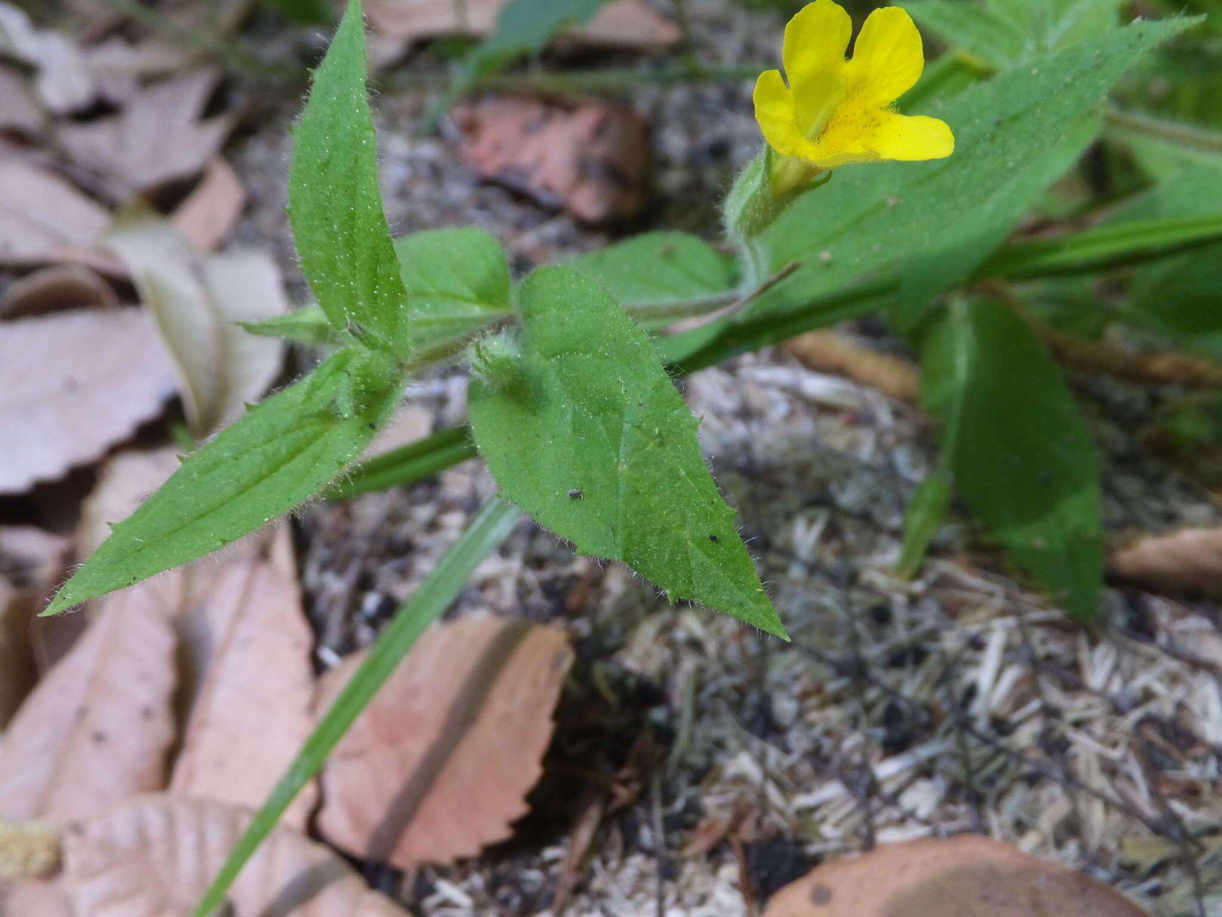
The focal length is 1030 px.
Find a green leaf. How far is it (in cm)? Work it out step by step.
Pixel: (957, 185)
Endpoints: (748, 313), (1188, 19)
Size in pixels = sqrt((1188 - 748)^2 + (313 - 19)^2) = 529 px
Physical size: about 4.9 cm
Distance from the camera = focal length * physical size / size in pixels = 1030 * 4.9 / 529 = 9.5 cm
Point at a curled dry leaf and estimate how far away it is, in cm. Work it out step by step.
Pixel: (224, 646)
Endpoints: (150, 451), (293, 822)
Size in pixels = sqrt((293 - 150)^2 + (822 - 451)^2) = 398 px
Physical size: about 4.6 cm
Distance from the camera = focal length * physical size / size in pixels = 1030 * 4.6 / 398 = 11.9 cm
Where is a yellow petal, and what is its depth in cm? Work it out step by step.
Pixel: (882, 138)
Endpoints: (815, 144), (953, 135)
Size in pixels = sqrt((953 - 815)^2 + (144 - 135)^2) = 138 px
Physical size: about 1.1 cm
Distance from the camera = focal length * physical size / size in pixels = 1030 * 1.1 / 138 = 8.2 cm
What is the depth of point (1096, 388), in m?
0.132
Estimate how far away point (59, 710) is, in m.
0.116
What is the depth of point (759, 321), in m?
0.111
